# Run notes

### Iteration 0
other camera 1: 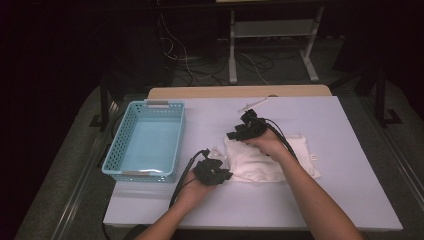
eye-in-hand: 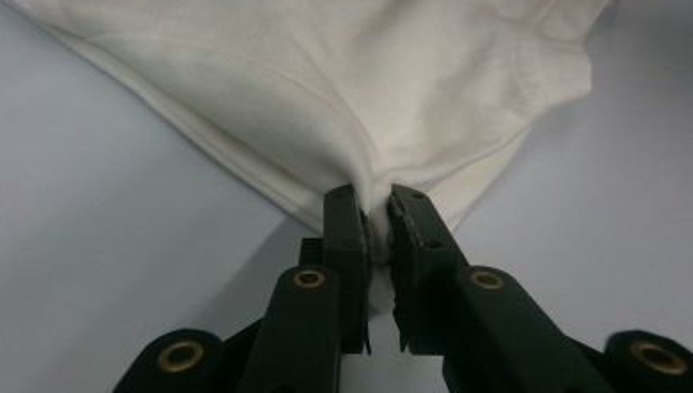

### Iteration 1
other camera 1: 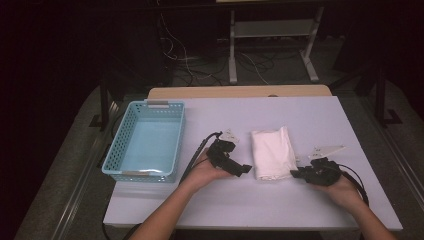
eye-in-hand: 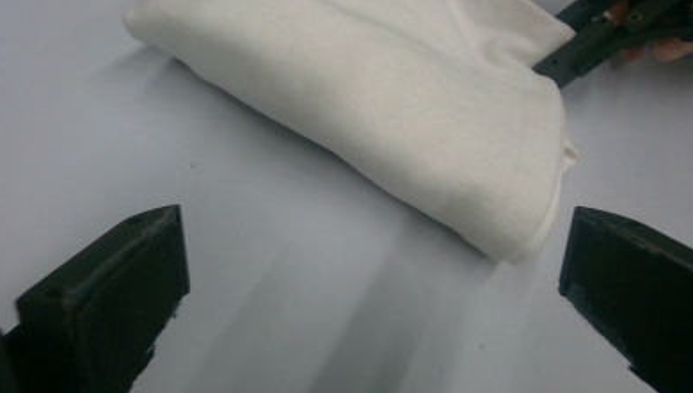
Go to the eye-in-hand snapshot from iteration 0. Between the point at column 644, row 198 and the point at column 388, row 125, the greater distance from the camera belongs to the point at column 644, row 198.
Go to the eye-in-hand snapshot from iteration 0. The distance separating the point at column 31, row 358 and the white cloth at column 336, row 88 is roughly 10.4 cm.
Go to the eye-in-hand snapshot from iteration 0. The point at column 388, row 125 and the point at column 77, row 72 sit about 8.6 cm from each other.
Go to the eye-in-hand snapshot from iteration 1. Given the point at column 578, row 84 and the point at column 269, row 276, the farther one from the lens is the point at column 578, row 84.
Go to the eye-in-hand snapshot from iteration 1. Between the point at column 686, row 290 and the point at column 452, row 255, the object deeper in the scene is the point at column 452, row 255.
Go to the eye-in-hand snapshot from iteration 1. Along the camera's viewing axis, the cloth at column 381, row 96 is 13.7 cm out.
